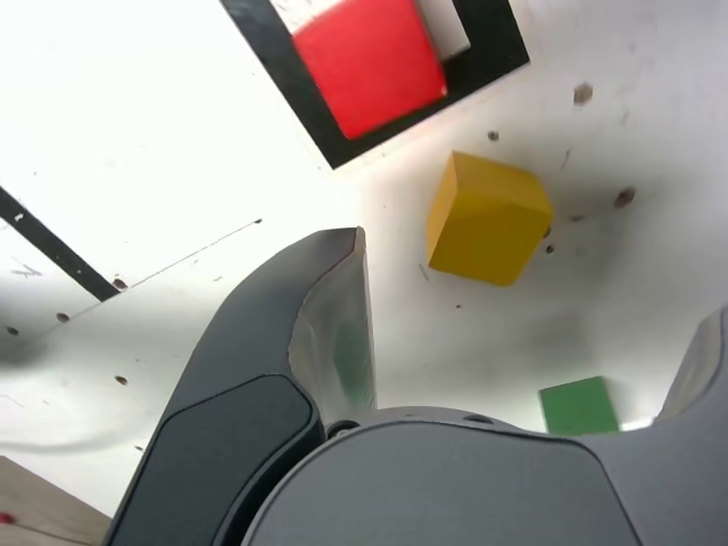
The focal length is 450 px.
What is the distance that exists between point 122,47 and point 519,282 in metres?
0.225

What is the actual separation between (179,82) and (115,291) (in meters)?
0.151

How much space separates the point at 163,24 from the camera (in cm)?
18.5

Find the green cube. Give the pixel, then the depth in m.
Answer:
(580, 405), 0.275 m

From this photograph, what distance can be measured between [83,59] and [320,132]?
0.110 m

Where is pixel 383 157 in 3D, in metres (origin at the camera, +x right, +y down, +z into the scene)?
(0.011, -0.055, 0.210)

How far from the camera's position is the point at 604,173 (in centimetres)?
20.3

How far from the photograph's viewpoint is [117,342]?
0.316m

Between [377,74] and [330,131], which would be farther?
[330,131]

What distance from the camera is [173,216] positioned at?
0.244 m

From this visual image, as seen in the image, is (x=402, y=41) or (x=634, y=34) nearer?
(x=402, y=41)

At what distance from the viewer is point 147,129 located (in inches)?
8.44

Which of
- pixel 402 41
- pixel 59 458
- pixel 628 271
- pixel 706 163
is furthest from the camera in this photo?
pixel 59 458

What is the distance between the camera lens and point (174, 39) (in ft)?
0.618

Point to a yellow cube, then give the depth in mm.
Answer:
(488, 217), 177 mm

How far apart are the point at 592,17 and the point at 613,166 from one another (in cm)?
6.5

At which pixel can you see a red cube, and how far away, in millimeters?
(371,61), 148 millimeters

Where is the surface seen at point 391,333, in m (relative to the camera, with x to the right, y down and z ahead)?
(0.020, 0.038, 0.280)

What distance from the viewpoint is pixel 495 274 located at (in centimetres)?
19.3

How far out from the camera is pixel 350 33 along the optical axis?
0.143m
